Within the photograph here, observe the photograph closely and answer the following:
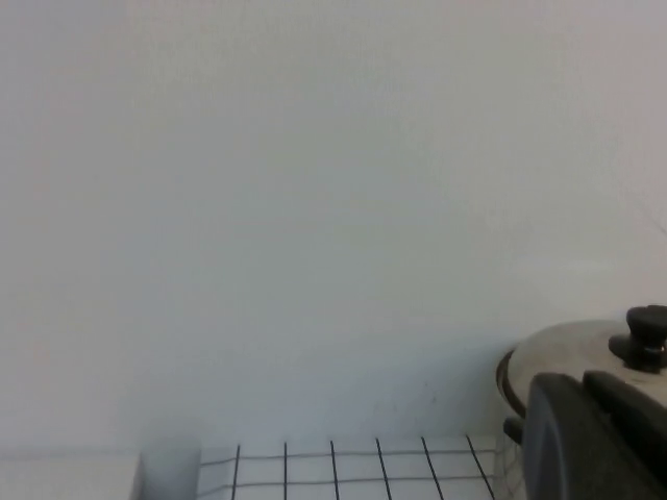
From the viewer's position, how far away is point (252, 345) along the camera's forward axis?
64.3 cm

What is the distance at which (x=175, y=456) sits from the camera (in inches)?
27.01

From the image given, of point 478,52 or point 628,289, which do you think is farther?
point 628,289

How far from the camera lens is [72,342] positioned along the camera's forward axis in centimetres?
63.0

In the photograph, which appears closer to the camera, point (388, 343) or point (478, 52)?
point (478, 52)

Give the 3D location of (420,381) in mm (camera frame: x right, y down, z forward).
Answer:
(96, 131, 670)

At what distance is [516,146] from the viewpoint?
0.59 meters

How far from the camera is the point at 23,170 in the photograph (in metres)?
0.56

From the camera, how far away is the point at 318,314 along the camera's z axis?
2.084 feet

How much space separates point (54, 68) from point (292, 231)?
0.813 ft

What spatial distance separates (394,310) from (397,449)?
0.508 ft

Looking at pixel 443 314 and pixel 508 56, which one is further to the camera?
pixel 443 314

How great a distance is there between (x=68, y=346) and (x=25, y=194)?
15.8 cm

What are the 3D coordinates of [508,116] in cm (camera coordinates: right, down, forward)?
(16.2, -13.0, 57.7)

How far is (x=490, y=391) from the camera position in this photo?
0.68 meters

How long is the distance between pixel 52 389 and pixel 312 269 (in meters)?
0.29

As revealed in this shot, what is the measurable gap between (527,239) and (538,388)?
54.0cm

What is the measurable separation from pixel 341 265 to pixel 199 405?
21.5cm

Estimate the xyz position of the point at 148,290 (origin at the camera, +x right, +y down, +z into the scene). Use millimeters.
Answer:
(-176, 31, 614)

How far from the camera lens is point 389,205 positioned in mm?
600

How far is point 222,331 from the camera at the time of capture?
0.64 metres
